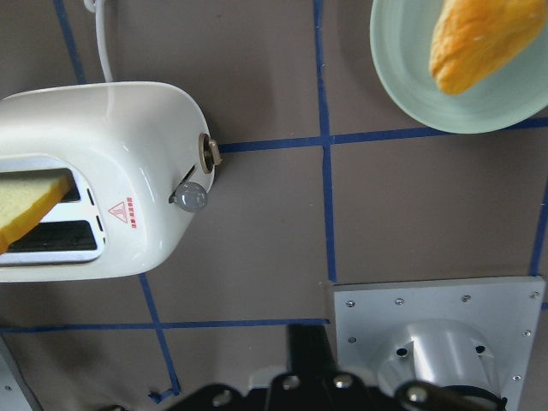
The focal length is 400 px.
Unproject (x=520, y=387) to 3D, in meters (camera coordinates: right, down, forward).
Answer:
(0.340, 0.253, 0.549)

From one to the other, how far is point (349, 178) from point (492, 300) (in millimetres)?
241

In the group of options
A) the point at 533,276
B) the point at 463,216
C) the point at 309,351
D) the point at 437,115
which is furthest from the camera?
the point at 533,276

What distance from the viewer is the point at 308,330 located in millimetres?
149

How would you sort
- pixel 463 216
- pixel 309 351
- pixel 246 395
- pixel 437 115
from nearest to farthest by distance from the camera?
pixel 246 395, pixel 309 351, pixel 437 115, pixel 463 216

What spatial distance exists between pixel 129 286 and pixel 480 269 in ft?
1.442

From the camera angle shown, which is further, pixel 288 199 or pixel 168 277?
pixel 168 277

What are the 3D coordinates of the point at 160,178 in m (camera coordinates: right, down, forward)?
(-0.084, -0.020, 0.291)

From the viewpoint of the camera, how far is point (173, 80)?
1.316 ft

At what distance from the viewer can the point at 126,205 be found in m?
0.281

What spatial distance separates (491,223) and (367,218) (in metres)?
0.138

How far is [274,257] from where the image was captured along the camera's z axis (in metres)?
0.487

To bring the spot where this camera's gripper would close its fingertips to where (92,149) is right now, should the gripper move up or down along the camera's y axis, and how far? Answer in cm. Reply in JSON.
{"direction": "up", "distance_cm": 9.5}

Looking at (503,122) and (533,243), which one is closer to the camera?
(503,122)

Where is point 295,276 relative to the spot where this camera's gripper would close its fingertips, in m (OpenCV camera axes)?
(0.013, 0.031, 0.337)

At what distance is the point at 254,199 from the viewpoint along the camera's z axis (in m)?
0.455

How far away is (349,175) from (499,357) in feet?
1.091

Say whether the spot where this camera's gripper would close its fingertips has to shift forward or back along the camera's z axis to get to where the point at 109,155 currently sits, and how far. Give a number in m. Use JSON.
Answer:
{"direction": "forward", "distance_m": 0.107}

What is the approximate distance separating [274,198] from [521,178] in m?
0.266

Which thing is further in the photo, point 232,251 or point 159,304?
point 159,304

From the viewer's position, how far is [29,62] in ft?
1.318

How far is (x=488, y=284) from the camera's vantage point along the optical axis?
47.7cm

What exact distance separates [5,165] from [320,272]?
0.344m

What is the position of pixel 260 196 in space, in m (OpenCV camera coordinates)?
(-0.017, -0.010, 0.452)

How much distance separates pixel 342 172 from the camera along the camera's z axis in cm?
43.3

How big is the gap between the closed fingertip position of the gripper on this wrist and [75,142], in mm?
204

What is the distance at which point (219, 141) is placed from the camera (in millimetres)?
427
